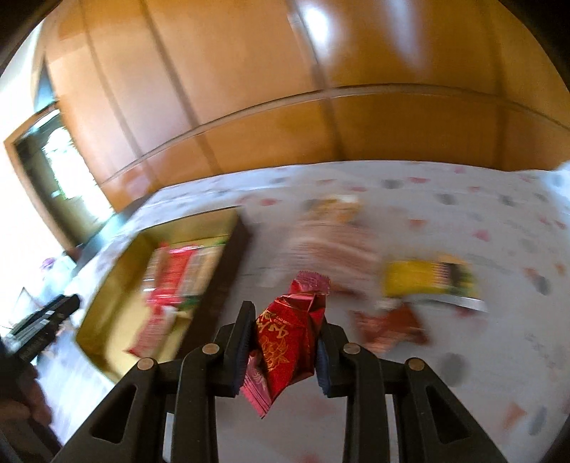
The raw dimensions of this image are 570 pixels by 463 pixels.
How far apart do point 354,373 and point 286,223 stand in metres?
0.27

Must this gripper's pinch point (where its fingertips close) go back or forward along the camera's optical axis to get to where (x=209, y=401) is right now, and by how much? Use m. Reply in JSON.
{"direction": "back", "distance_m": 0.075}

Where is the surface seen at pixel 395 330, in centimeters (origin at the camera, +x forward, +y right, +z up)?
(14.3, 8.9, -6.3)

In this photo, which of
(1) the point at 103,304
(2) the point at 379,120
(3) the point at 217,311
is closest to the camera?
(3) the point at 217,311

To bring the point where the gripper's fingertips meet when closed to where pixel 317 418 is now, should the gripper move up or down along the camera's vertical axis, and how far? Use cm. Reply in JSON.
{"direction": "down", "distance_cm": 9.9}

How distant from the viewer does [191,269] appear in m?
0.29

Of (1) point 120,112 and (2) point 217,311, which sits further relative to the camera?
(1) point 120,112

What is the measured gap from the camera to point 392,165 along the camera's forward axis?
0.36m

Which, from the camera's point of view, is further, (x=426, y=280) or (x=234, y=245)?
(x=234, y=245)

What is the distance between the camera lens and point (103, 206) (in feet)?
10.05

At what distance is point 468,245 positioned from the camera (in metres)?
0.20

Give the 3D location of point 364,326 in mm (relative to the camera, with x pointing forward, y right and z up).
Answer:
(161, 70, -63)

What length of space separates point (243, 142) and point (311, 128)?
18.6 cm

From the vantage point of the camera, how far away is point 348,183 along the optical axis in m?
0.36

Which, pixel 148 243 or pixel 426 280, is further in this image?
pixel 148 243

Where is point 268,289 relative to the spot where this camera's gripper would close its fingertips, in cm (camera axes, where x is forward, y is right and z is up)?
(11.7, -1.4, -1.1)

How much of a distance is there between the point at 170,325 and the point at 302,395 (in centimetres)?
18.6

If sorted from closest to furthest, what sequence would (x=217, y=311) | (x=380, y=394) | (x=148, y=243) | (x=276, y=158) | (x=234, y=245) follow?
(x=380, y=394) → (x=217, y=311) → (x=234, y=245) → (x=148, y=243) → (x=276, y=158)

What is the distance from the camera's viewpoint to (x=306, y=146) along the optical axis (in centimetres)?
46.0

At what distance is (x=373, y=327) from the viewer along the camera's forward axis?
0.16 meters

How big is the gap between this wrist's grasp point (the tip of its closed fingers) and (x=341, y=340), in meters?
0.05

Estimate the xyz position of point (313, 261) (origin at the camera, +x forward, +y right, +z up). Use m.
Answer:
(0.187, 0.029, -0.011)

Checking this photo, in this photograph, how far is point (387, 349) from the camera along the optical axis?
15.7 cm

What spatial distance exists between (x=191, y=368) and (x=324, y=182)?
0.37 meters

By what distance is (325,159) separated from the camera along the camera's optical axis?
0.47 m

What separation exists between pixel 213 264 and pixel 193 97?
1.639 ft

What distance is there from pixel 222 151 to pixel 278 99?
0.23 m
